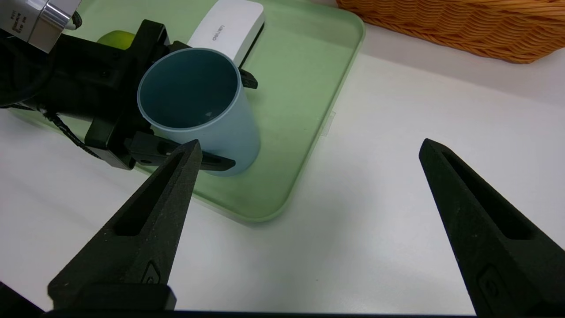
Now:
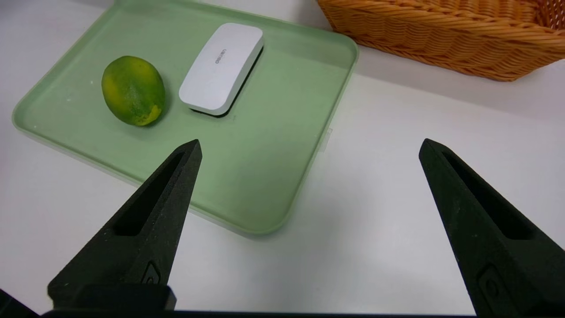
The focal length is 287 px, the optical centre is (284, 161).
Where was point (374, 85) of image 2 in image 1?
[380, 67]
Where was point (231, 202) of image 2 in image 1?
[228, 187]
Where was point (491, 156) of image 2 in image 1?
[503, 143]
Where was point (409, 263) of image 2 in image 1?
[413, 253]
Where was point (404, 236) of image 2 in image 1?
[408, 226]
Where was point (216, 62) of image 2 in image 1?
[213, 38]
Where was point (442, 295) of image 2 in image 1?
[447, 288]
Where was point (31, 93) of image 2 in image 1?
hidden
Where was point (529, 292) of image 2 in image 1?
on the gripper
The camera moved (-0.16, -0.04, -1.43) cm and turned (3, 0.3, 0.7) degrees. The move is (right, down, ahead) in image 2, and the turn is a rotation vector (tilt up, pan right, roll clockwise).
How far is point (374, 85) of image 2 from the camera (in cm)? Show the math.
In image 1: (380, 67)
Lens distortion: small
With the camera's turn undone = (380, 67) rotated by (-3, -0.3, -0.7) degrees = (376, 82)
Parallax in y = 82 − 85 = -3 px, too small to triangulate
Depth ≈ 34.0 cm
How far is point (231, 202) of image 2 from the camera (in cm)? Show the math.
In image 1: (228, 187)
Lens distortion: small
With the camera's turn undone = (228, 187) rotated by (-3, -0.3, -0.7) degrees = (227, 203)
Parallax in x = 227 − 231 = -4 px, too small to triangulate
Depth ≈ 29.3 cm
